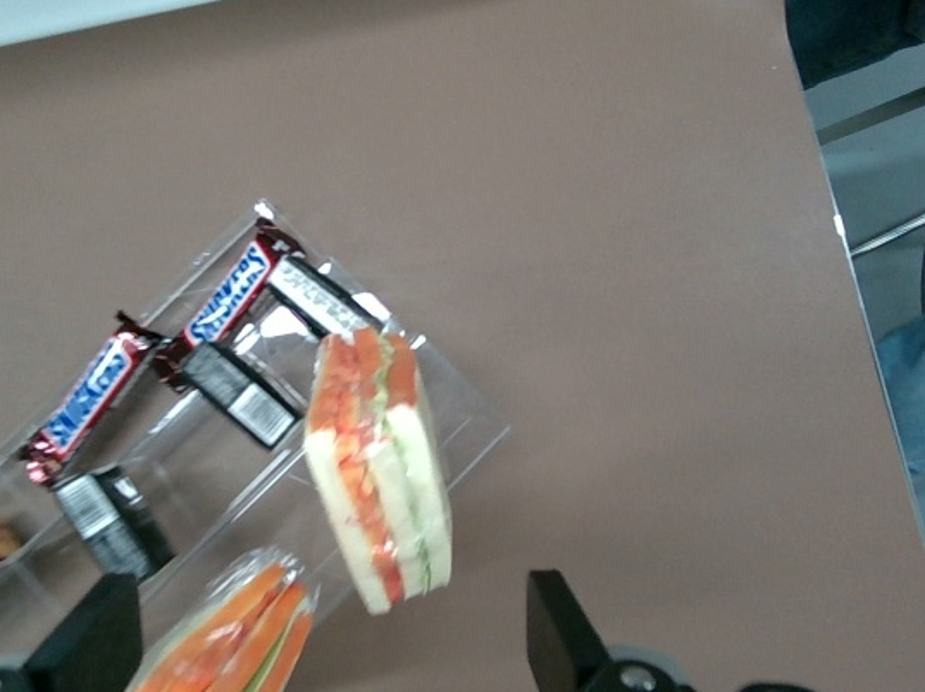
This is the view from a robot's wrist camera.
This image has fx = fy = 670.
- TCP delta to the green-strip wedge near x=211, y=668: 6 cm to the left / 10 cm down / 12 cm forward
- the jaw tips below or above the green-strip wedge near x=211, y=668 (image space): above
